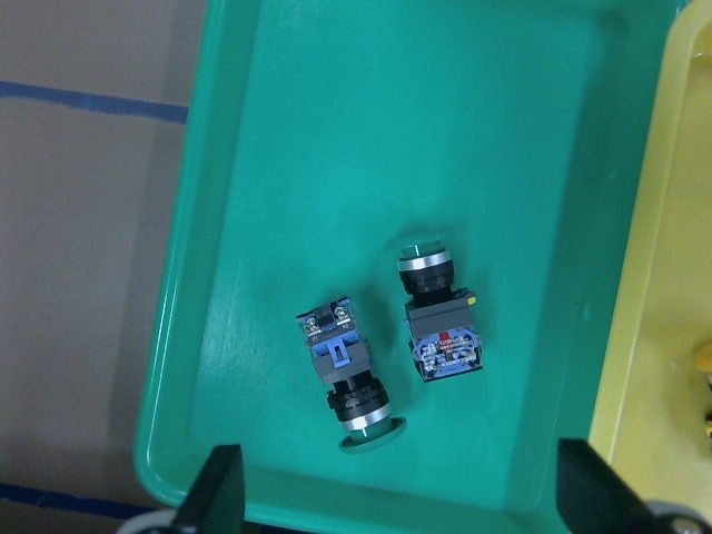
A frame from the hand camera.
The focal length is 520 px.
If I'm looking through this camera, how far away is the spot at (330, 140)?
It's 11.6 in away.

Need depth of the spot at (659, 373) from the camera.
That's 11.6 in.

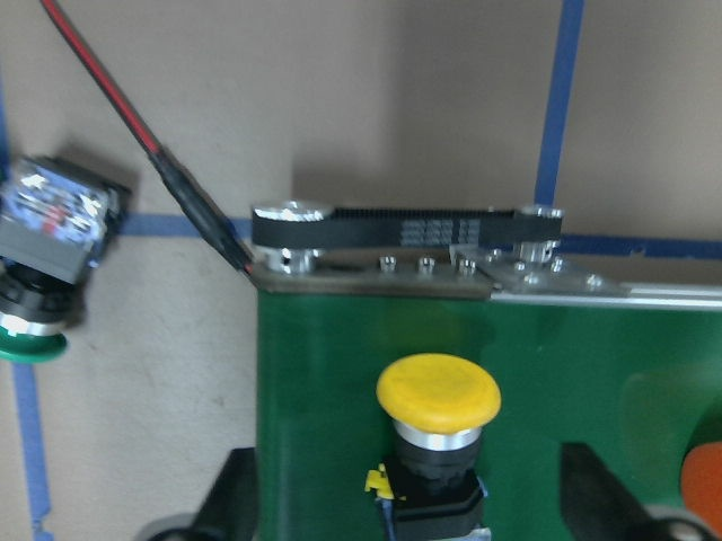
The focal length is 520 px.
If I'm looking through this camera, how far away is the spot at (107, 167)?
It's 8.8 in away.

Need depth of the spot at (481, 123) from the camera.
That's 9.3 in.

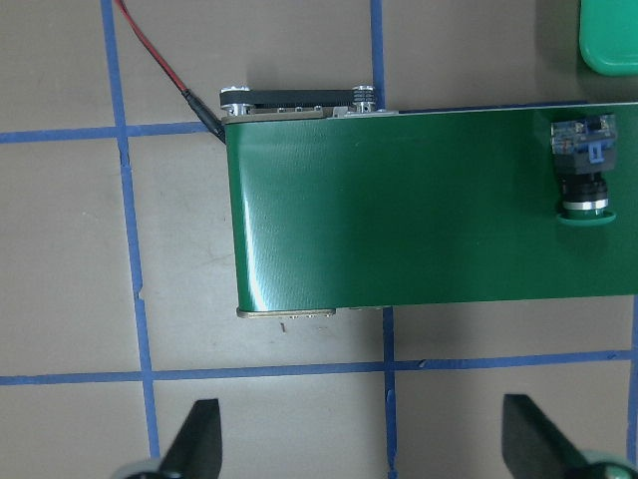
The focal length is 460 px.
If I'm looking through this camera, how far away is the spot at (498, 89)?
It's 16.3 in away.

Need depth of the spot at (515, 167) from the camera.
That's 13.9 in.

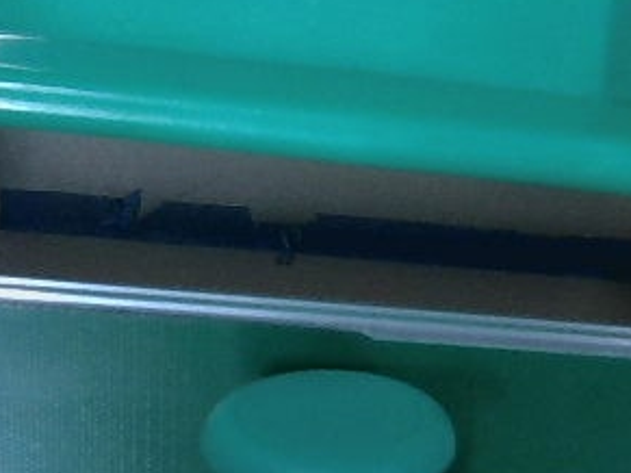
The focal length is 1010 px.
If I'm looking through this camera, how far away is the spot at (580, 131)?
It's 8.5 in away.

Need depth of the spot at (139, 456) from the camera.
That's 7.0 in.

